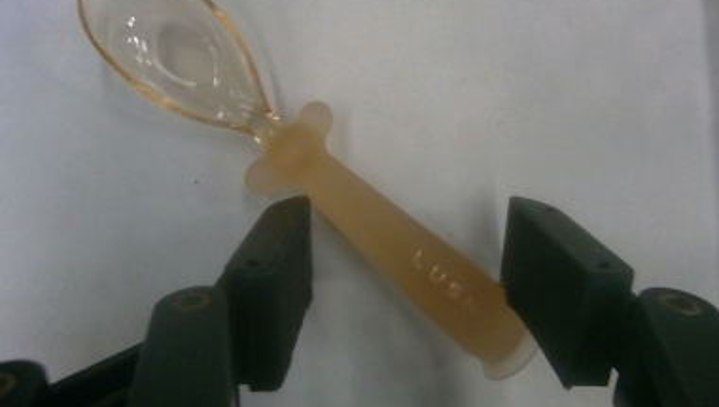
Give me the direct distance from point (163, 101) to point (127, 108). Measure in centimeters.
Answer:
1.2 centimeters.
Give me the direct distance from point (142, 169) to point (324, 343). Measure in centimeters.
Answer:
6.7 centimeters.
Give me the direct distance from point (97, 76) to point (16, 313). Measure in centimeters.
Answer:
6.5 centimeters.
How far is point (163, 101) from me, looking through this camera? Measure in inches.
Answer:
4.1 inches.
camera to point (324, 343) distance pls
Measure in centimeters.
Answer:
11.3 centimeters.
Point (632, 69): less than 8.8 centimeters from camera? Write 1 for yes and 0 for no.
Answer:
0
